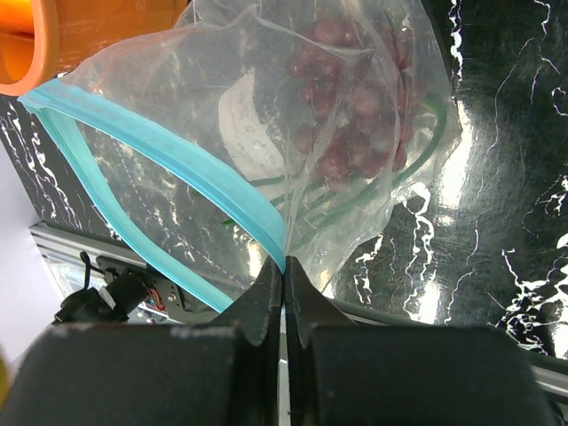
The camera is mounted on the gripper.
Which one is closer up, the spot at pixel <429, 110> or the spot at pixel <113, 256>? The spot at pixel <429, 110>.
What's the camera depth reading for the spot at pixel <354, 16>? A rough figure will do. About 27 cm.
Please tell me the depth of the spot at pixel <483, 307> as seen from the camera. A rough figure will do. About 37 cm.
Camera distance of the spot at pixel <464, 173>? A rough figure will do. About 31 cm.
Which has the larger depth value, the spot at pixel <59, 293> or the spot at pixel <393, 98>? The spot at pixel <59, 293>.
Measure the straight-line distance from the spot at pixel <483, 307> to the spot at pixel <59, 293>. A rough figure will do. About 89 cm.
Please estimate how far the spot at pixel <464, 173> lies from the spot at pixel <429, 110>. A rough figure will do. About 7 cm.
